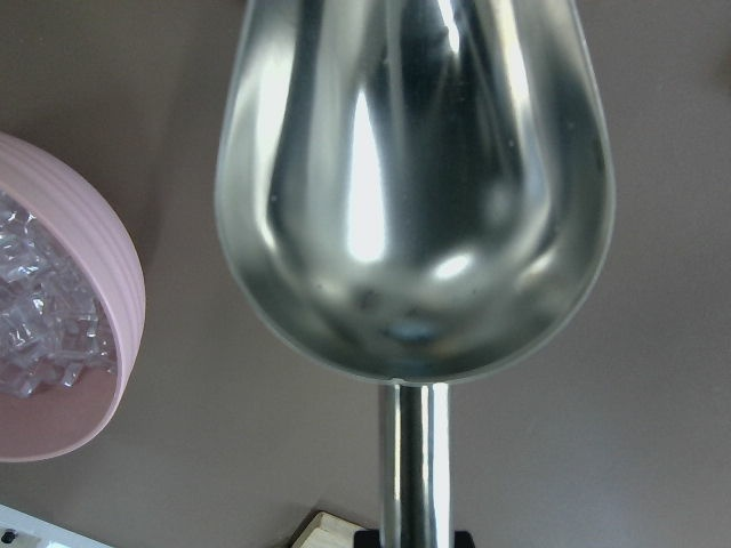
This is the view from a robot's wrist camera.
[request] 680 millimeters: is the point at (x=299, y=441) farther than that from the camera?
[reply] No
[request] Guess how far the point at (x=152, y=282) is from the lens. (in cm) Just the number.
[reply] 35.7
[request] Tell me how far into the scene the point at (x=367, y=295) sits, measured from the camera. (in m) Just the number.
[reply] 0.133
